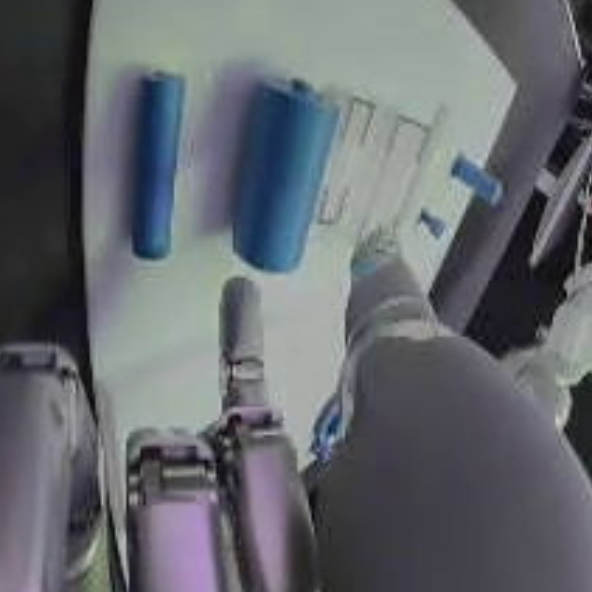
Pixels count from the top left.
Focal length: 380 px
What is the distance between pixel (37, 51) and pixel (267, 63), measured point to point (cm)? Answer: 8.4
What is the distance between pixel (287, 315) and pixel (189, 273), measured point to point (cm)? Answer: 8.4
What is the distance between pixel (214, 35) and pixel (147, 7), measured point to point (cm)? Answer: 2.6
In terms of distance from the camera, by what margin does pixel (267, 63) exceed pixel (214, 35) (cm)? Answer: 2.1
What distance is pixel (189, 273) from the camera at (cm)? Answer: 16.4
